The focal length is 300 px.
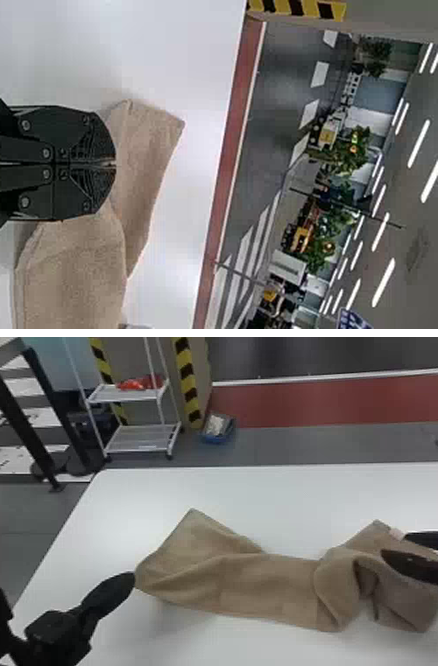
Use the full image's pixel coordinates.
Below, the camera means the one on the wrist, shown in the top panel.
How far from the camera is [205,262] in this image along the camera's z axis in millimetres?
3538

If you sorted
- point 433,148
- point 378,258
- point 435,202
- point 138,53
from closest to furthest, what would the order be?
point 138,53 → point 435,202 → point 433,148 → point 378,258

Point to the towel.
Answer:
(71, 275)

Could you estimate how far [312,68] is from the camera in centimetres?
595.5

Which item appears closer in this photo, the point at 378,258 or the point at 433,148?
the point at 433,148

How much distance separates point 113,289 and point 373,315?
774.4 cm

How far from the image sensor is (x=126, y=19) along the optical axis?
333 mm

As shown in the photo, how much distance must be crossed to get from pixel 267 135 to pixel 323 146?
17.067 feet

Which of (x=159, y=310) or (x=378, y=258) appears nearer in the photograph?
(x=159, y=310)

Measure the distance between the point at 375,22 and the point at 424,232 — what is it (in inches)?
186.43

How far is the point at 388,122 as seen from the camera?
1318.0cm

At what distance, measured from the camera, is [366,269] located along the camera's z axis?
8.732m

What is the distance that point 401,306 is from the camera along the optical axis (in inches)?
199.18

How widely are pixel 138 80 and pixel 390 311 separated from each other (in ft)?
21.903

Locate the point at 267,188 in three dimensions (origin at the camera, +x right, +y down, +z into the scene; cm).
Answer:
(91.0, 44.8, 558.9)

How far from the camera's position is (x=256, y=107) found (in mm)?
3457

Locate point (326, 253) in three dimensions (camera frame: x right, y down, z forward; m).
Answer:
(3.815, 3.136, 10.562)

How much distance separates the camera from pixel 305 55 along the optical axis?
16.627 ft
